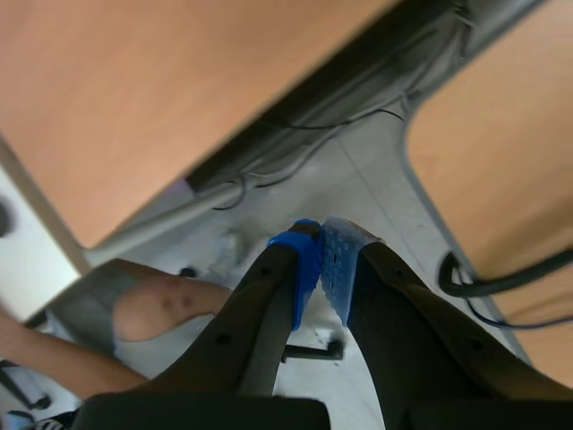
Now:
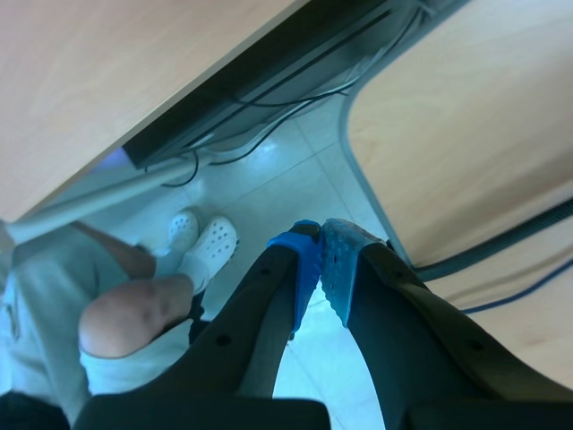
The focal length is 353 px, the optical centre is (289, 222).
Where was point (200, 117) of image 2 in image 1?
[253, 143]
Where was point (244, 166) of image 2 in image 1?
[288, 187]
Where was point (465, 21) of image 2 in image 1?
[523, 34]
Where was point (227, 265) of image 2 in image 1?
hidden
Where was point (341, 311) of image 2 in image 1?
on the gripper
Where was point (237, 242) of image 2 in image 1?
hidden
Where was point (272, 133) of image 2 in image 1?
[316, 154]
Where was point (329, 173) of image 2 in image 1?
[373, 190]
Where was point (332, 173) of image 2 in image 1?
[377, 189]
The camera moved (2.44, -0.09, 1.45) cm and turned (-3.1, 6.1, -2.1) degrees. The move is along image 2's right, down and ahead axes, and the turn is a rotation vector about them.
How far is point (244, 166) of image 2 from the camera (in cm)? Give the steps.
In image 1: (288, 187)
Lens distortion: small
With the camera's turn undone = (288, 187) rotated by (3.1, -6.1, 2.1) degrees = (252, 167)
Shift in x = 252 - 244 = 8 px, too small to triangulate
Depth by eye ≈ 106.8 cm
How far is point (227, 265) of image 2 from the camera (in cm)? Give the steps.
In image 1: hidden, so can't triangulate
Depth by eye ≈ 119.4 cm
